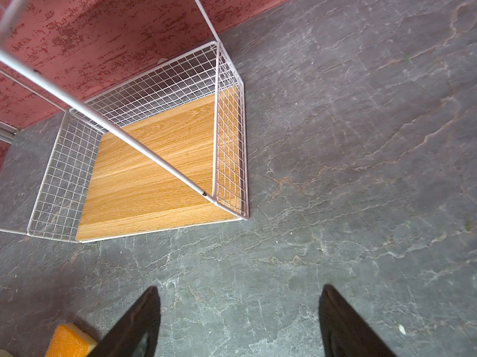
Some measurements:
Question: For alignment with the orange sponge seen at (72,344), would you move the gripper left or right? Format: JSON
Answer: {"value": "left"}

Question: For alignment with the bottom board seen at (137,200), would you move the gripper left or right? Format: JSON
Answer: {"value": "left"}

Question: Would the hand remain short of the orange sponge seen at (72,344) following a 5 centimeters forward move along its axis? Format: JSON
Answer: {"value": true}

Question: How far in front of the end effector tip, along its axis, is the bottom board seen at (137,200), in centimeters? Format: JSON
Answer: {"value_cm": 23.2}

